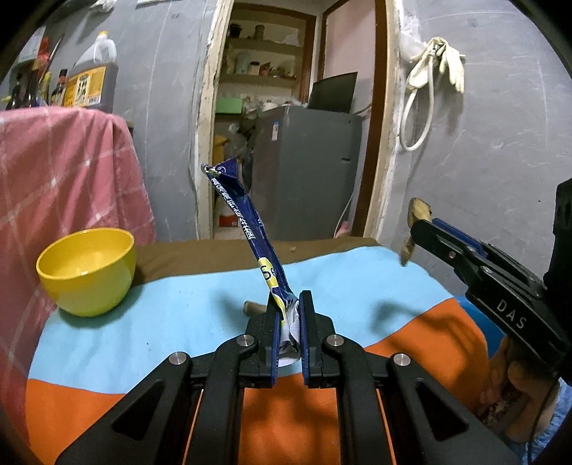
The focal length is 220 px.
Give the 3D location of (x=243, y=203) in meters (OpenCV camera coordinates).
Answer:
(-0.024, -0.021, 0.118)

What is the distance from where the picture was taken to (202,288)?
23.6 centimetres

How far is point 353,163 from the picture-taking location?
117.5 cm

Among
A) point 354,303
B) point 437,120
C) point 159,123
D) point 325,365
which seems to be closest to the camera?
point 325,365

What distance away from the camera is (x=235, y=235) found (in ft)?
4.911

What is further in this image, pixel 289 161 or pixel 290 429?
pixel 289 161

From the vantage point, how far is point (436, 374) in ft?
0.449

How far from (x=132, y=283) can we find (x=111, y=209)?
212 mm

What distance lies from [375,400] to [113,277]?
0.226 meters

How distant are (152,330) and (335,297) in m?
0.206

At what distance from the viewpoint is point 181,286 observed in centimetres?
23.2

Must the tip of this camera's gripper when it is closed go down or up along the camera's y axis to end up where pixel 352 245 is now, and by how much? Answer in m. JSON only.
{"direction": "up", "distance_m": 0.028}

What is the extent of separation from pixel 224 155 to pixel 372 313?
5.201ft

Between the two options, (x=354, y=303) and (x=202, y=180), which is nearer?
(x=354, y=303)

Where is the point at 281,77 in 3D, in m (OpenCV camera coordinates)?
(-0.049, -1.477, 1.578)

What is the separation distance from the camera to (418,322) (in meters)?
0.193

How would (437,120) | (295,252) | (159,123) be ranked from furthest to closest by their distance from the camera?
(437,120), (159,123), (295,252)

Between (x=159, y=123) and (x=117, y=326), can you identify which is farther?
(x=159, y=123)

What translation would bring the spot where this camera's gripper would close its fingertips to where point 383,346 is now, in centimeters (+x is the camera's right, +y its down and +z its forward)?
(9.3, 6.7, 5.0)

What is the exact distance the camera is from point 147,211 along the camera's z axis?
50.1 centimetres

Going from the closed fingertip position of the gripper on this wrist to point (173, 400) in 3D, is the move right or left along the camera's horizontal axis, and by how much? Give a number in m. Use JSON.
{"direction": "left", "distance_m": 0.033}

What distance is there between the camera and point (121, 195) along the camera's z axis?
394 mm

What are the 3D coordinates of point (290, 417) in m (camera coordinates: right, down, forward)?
(0.002, 0.123, 0.116)

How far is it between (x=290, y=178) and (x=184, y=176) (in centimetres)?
61.4

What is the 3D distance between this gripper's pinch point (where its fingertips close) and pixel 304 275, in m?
0.147

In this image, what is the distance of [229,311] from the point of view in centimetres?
21.5

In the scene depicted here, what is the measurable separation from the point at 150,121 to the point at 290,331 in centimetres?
67.3
